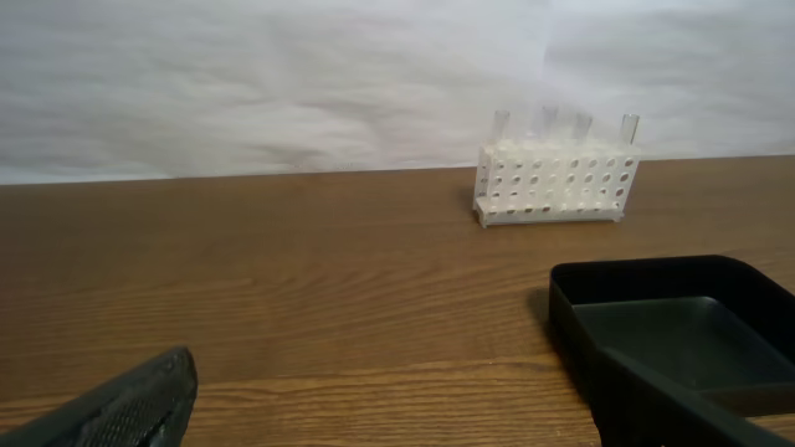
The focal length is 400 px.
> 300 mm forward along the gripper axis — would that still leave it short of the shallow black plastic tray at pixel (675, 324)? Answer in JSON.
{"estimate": false}
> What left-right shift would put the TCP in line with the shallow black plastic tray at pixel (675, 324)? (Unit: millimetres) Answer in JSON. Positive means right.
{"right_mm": 234}
